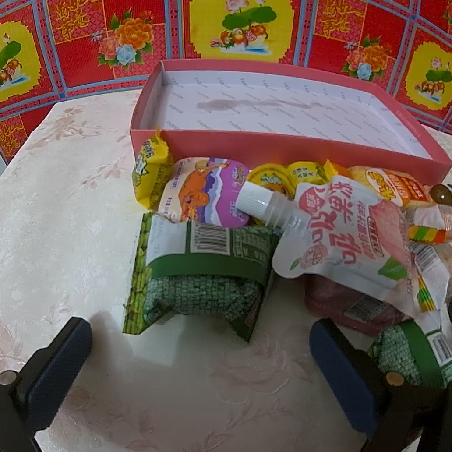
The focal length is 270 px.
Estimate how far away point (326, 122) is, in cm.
23.0
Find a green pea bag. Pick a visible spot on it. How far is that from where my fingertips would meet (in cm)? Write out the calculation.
Where the fingertips would meet: pixel (198, 314), depth: about 13.1 cm
Green pea bag: pixel (192, 269), depth: about 9.8 cm
Ahead = object depth - fingertip depth = 9.8 - 13.1 = -3.3 cm
Right of the fingertips: about -0.2 cm
Down from the fingertips: about -2.6 cm
Total distance = sqrt(ahead^2 + right^2 + down^2) = sqrt((-3.3)^2 + (-0.2)^2 + (-2.6)^2) = 4.2 cm
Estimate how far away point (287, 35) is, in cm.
22.5
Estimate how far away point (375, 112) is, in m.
0.260
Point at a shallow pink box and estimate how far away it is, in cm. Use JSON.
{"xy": [250, 112], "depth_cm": 23.0}
